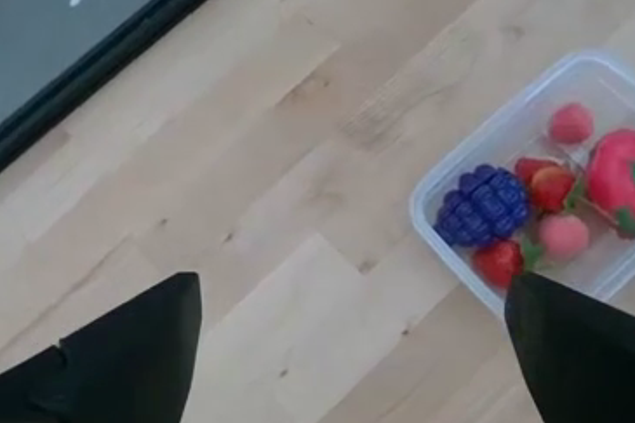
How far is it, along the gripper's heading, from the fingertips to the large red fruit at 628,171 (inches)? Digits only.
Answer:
9.1
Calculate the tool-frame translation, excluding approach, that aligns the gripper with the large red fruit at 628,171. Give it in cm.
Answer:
18.5 to the right, 4.2 down
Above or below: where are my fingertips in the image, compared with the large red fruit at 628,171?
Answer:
below
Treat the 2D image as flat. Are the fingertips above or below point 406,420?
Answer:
above
